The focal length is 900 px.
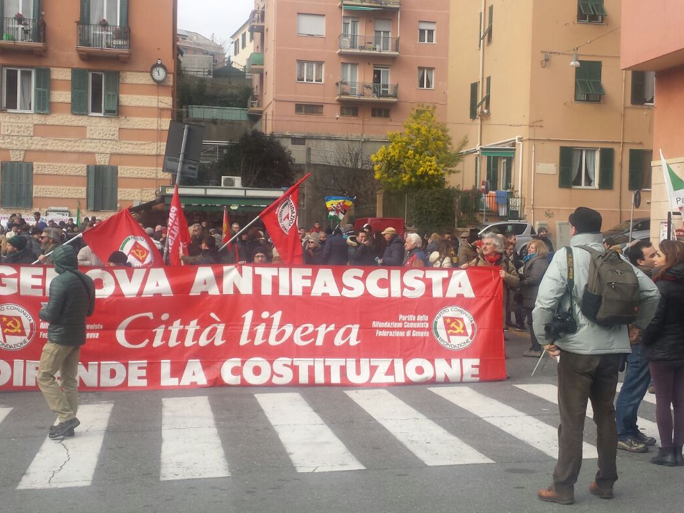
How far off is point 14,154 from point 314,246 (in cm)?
1709

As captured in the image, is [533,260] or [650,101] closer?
[533,260]

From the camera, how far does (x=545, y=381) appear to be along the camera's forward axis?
11.3 metres

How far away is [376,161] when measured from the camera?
137 feet

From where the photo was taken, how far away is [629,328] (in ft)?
21.8

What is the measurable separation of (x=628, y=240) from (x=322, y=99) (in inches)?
1247

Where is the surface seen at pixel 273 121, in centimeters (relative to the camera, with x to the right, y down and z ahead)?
(-415, -815, 5432)

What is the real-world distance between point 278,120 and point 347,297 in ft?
145

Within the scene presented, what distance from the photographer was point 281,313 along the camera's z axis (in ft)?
35.9

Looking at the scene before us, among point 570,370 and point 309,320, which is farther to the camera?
point 309,320

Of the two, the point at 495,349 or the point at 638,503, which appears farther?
the point at 495,349

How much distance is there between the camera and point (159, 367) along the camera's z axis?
10584 mm

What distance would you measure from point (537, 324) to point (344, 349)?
5.12 meters

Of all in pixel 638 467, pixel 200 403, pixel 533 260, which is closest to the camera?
pixel 638 467

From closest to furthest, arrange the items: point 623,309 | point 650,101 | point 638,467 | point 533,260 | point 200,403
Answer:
point 623,309 → point 638,467 → point 200,403 → point 533,260 → point 650,101

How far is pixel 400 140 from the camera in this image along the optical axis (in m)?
39.4

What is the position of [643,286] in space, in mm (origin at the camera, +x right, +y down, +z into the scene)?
(2104, 209, 6328)

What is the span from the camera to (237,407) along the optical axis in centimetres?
941

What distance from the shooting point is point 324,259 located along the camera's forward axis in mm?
16890

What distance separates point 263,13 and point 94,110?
107 ft

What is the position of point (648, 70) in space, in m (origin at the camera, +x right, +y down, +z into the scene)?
(8.35, -5.09, 24.66)

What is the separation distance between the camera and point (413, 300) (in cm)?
1122

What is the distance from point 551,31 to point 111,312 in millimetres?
28617
